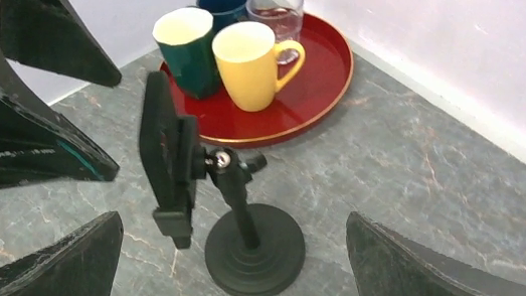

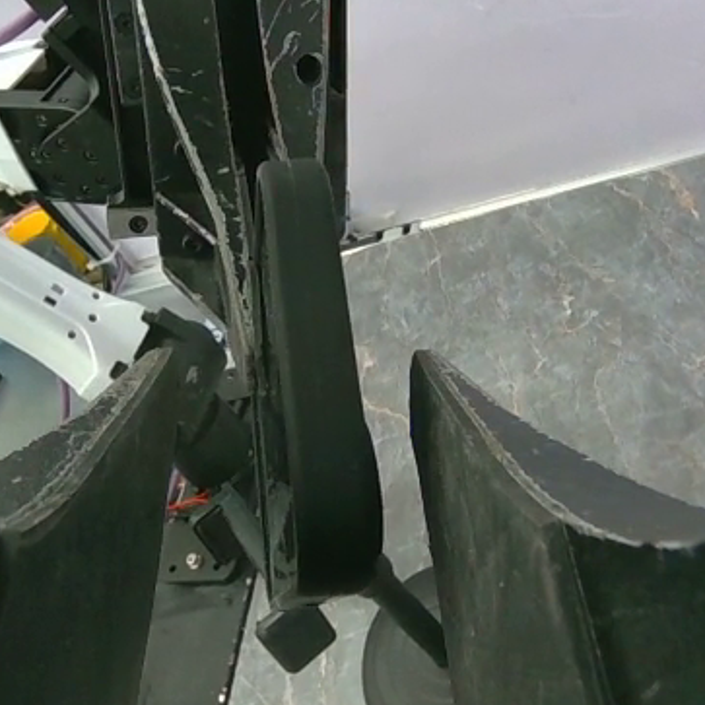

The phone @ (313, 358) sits 12 centimetres from the camera.
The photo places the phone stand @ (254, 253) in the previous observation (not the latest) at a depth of 43 centimetres.
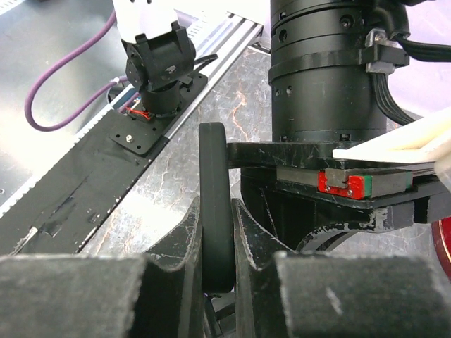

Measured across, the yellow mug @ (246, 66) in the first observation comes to 11 centimetres.
